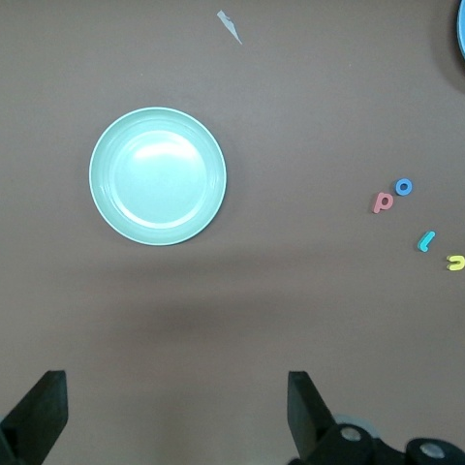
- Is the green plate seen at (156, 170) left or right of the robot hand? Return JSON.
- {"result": "left"}
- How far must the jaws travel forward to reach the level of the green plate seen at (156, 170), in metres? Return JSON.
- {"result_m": 0.405}
